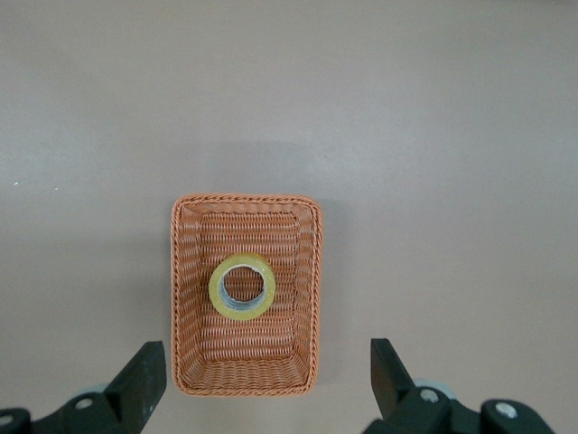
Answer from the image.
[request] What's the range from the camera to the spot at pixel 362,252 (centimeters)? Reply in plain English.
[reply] In camera coordinates, the spot at pixel 362,252 has a depth of 63.5 centimeters.
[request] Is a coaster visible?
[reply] no
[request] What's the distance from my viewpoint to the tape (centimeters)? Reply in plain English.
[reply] The distance from the camera to the tape comes out to 62.7 centimeters.
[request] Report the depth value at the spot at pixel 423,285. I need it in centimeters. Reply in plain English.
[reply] In camera coordinates, the spot at pixel 423,285 has a depth of 64.2 centimeters.
